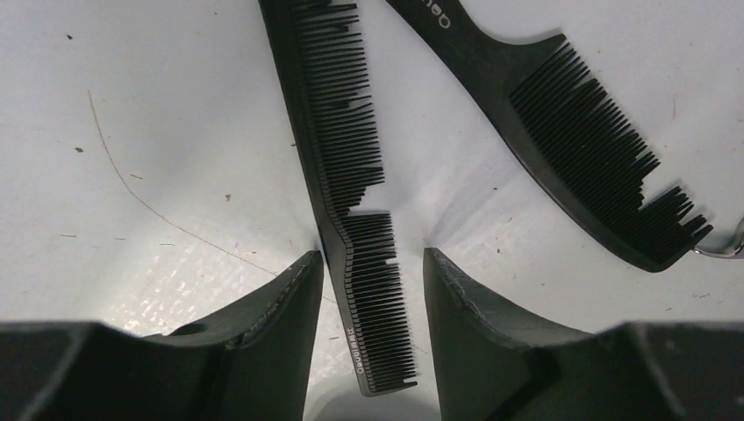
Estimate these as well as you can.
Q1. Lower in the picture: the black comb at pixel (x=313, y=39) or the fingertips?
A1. The fingertips

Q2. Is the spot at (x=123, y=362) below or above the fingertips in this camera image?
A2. Below

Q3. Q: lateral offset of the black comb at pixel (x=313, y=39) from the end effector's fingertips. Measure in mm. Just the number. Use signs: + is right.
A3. -17

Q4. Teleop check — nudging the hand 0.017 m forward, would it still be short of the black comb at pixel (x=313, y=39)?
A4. Yes

